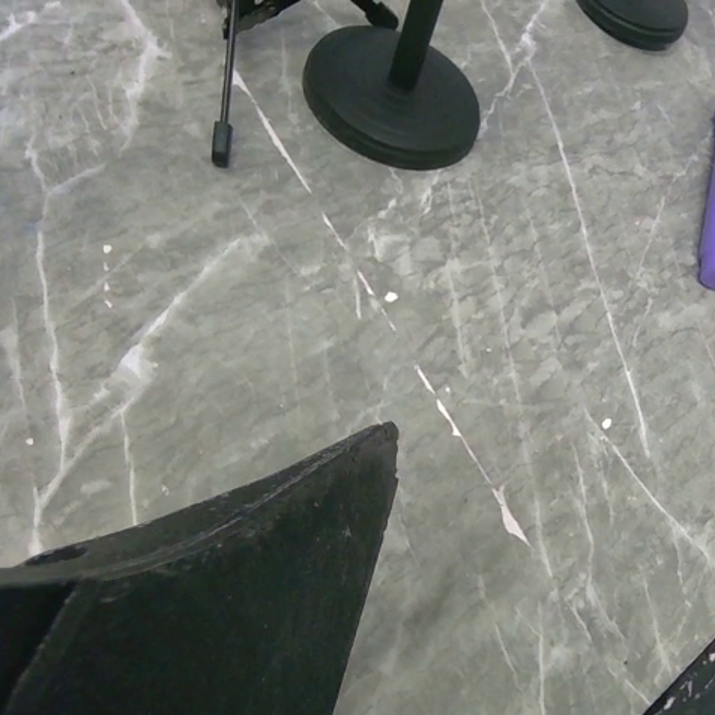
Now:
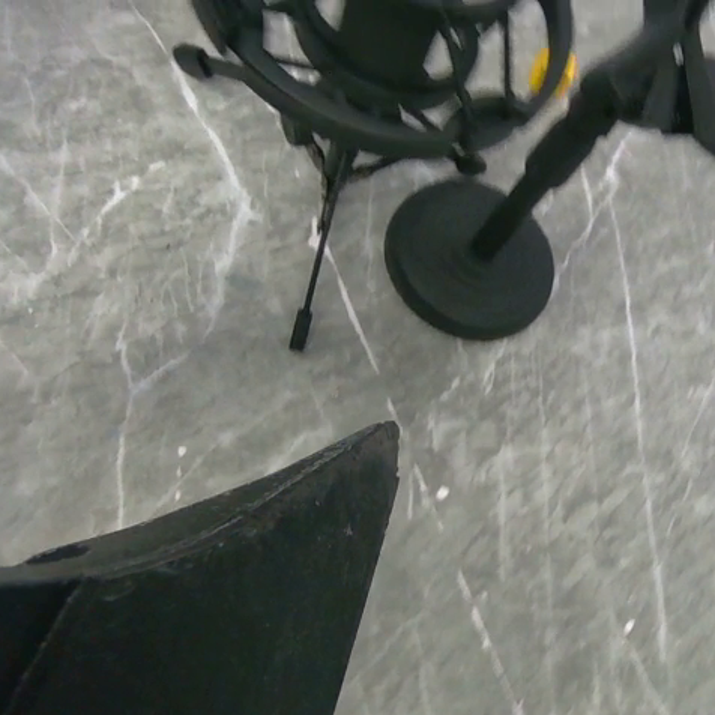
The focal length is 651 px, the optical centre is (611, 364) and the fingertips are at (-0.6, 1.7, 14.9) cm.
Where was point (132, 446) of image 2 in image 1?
[52, 242]
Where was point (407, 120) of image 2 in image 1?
out of view
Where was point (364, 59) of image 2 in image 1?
out of view
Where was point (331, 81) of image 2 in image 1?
out of view
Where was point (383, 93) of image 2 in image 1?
out of view
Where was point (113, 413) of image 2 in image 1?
[28, 212]
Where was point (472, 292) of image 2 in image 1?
[396, 118]
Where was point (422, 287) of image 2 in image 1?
[344, 113]
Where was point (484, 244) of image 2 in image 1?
[399, 73]
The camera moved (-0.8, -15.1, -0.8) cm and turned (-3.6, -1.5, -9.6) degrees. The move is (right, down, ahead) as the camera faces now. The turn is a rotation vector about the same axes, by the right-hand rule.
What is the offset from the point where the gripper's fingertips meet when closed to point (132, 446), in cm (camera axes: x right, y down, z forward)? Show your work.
Match in image 1: (52, 242)
Lens distortion: small
Corrected for the turn = (52, 242) rotated by (3.6, 1.5, 9.6) degrees = (102, 112)
Disparity in y = 112 - 446 = -334 px
Pixels from centre = 112 - 364 = -252 px
Depth = (focal length × move down - pixels from centre × move ahead) / disparity = (651 × (-15.1) - (-252) × (-0.8)) / (-334) = (-9830.1 - 201.6) / (-334) = -10031.7 / (-334) = 30.0 cm
Right of the camera ≈ -22.4 cm
Down from the camera ≈ 3.8 cm
From the fingertips = (right, down, depth) - fingertips = (-22.4, 3.8, 30.0) - (-0.6, 1.7, 14.9) = (-21.8, 2.1, 15.1) cm
Between the fingers? no
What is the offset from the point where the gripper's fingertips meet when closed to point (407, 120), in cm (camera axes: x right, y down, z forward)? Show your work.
Match in image 1: out of view, so can't triangulate
Depth by eye ≈ 17.7 cm
Right of the camera = (x - centre x) × depth / focal length = (407 - 611) × 17.7 / 651 = -5.5 cm
Down from the camera = (y - centre y) × depth / focal length = (120 - 364) × 17.7 / 651 = -6.6 cm
From the fingertips = (right, down, depth) - fingertips = (-5.5, -6.6, 17.7) - (-0.6, 1.7, 14.9) = (-4.9, -8.3, 2.8) cm
Between the fingers? no
